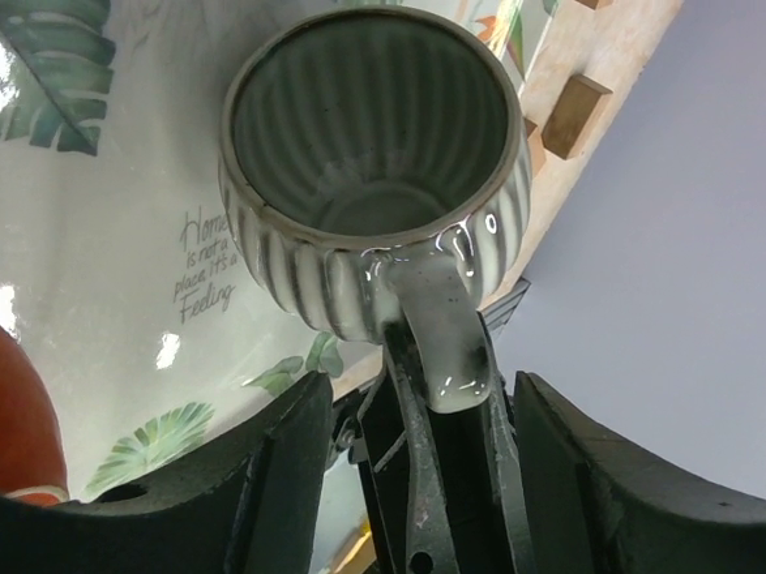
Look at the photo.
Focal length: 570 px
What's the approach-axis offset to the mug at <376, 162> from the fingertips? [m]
0.094 m
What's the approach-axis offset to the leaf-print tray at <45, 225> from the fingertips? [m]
0.044 m
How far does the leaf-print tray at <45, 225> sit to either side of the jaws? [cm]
Left 11.0 cm
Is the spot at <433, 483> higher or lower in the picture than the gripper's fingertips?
Lower
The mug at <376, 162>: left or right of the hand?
Left
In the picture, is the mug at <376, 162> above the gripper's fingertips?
Yes
